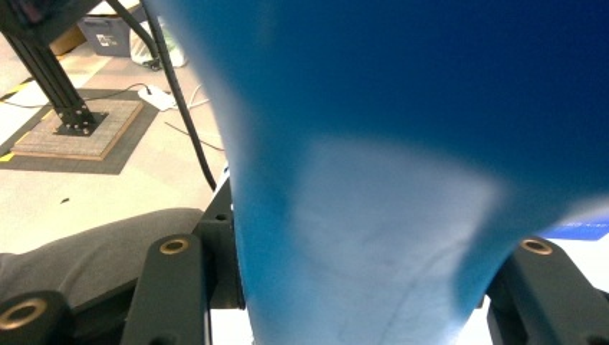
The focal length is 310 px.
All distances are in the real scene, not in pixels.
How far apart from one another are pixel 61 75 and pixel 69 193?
0.61m

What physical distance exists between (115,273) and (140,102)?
1.67 meters

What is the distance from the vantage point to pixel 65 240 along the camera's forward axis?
14.54 inches

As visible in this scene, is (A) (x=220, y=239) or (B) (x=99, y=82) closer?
(A) (x=220, y=239)

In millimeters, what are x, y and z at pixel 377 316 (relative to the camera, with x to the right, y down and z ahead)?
(16, 32, 69)

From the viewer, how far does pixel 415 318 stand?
7.0cm

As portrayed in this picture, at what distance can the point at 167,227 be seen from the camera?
388 millimetres

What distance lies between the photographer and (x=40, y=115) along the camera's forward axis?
1.73m

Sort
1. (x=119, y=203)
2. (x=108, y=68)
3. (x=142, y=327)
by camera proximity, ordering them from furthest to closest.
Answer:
(x=108, y=68) > (x=119, y=203) > (x=142, y=327)

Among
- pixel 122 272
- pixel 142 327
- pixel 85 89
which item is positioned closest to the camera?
pixel 142 327

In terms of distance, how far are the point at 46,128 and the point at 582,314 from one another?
208.5 cm

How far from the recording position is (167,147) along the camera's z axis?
1496mm

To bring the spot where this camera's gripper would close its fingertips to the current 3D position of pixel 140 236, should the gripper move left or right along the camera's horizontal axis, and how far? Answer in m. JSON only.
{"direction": "left", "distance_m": 0.207}

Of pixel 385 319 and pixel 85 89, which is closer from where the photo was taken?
pixel 385 319

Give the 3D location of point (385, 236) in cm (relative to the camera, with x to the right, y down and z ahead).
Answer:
(1.4, 1.1, 5.4)

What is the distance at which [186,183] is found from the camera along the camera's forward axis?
132.8 centimetres

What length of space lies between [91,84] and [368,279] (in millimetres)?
2411

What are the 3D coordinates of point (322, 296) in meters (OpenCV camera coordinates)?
(0.004, 0.027, 0.068)

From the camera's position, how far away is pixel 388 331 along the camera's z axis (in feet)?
0.24

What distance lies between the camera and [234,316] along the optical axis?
0.25 m

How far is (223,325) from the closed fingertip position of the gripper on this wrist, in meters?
0.19

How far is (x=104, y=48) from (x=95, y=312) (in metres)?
2.90

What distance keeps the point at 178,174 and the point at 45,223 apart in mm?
513

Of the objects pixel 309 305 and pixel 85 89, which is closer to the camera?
pixel 309 305

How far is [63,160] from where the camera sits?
143.5 centimetres

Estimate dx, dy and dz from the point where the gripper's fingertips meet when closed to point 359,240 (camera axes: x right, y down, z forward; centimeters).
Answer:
(0.1, 0.6, -5.7)

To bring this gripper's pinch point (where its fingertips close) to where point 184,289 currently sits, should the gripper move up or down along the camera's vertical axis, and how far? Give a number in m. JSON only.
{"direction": "down", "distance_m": 0.017}
